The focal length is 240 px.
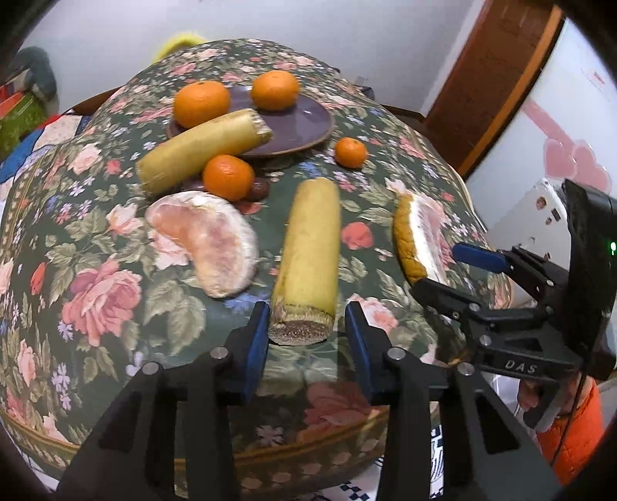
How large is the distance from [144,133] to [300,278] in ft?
0.83

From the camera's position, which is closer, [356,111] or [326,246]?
[326,246]

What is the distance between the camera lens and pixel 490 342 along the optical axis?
8.7 cm

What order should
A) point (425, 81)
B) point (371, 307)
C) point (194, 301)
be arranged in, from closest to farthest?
1. point (194, 301)
2. point (371, 307)
3. point (425, 81)

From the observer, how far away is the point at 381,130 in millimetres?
337

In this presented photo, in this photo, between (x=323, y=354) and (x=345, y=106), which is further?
(x=345, y=106)

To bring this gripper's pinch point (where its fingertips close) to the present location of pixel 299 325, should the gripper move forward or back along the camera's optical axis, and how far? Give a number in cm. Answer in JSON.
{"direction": "back", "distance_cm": 2.6}

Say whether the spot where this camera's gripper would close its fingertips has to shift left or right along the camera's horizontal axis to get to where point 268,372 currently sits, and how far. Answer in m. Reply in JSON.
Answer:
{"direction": "left", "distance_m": 0.020}

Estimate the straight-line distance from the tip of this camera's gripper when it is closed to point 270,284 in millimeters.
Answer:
28

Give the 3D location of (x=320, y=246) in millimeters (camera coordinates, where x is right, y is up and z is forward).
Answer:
(6, 1, 126)

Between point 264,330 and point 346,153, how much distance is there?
185 millimetres

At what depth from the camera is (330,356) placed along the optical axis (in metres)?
0.12

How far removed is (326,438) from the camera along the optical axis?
94 millimetres

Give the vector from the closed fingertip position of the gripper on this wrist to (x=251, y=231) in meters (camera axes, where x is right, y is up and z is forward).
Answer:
(-0.036, 0.045, 0.013)

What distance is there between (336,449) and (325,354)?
57 millimetres

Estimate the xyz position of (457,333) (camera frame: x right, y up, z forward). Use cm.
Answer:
(11.2, -6.4, 14.5)

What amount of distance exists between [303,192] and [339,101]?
33.0 centimetres

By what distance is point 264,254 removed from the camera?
0.15 meters

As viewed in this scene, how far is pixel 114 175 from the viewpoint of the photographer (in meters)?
0.16

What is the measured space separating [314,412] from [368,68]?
200.6cm

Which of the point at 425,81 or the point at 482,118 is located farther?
the point at 425,81

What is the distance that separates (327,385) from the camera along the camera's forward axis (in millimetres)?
109

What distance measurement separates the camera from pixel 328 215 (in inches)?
5.64

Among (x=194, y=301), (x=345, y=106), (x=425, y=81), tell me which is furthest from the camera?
(x=425, y=81)

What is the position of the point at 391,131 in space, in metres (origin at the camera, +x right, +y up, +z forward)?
(0.139, 0.196, 0.346)

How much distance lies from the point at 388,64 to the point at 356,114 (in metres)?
1.72

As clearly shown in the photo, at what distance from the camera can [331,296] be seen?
11.3 centimetres
